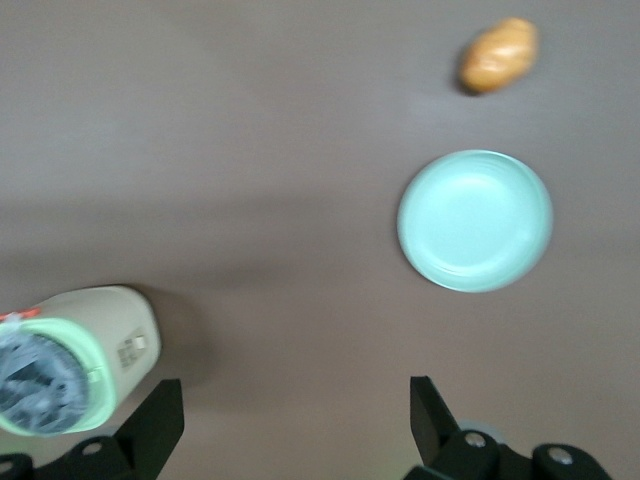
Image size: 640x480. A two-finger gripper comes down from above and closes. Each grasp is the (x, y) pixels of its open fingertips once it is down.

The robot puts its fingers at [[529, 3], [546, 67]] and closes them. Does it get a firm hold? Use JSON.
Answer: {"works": false, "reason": "slips"}

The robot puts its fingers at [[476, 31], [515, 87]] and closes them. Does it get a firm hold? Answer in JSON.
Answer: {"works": true}

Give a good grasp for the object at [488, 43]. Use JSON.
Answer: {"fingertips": [[477, 29], [512, 90]]}

